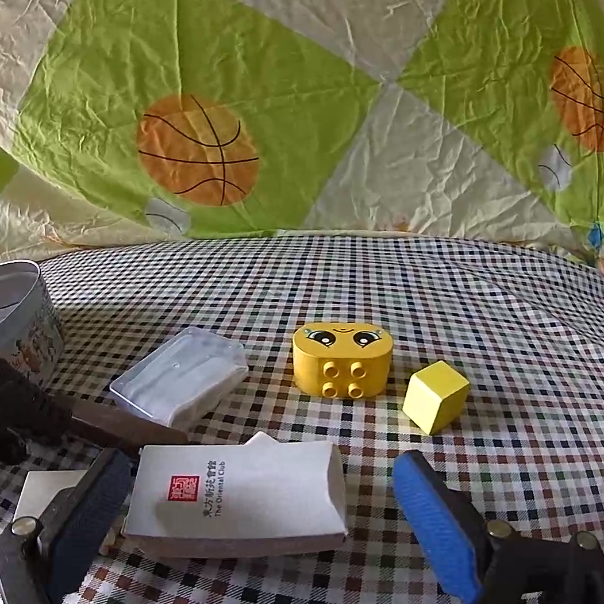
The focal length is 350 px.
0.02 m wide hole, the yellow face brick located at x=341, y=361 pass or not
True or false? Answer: false
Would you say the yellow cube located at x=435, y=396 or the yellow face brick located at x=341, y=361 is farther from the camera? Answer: the yellow face brick
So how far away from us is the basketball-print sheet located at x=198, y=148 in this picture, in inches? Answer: approx. 15.1 in
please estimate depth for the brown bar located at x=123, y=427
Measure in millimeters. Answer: approx. 176 mm
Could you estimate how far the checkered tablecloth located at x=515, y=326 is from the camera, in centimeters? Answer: approx. 26.1 cm
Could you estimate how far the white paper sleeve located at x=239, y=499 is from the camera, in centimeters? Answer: approx. 11.4 cm
